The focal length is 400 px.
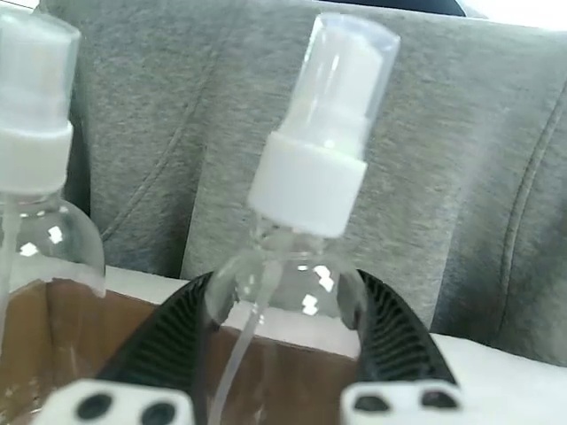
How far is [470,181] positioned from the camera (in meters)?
0.249

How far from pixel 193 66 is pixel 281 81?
5.8cm

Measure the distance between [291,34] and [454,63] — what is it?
0.310ft

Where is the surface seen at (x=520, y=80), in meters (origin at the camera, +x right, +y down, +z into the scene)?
(0.130, -0.076, 0.229)

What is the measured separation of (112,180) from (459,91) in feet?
0.753

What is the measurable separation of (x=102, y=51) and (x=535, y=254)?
1.023 feet

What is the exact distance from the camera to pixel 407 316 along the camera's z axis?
0.328 ft

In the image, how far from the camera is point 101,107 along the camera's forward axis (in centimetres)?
26.8

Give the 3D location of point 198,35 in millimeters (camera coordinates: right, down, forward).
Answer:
(-57, -108, 244)

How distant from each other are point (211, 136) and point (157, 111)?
0.045m

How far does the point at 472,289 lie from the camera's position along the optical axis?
287mm

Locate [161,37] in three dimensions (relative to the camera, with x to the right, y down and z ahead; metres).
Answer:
(-0.081, -0.110, 0.251)

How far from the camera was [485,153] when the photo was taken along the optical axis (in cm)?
24.3

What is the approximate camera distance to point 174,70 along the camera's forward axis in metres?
0.250

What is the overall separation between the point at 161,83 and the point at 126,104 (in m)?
0.029

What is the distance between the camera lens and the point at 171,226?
0.291 metres

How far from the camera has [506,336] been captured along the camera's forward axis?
0.280 metres

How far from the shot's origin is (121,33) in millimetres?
255
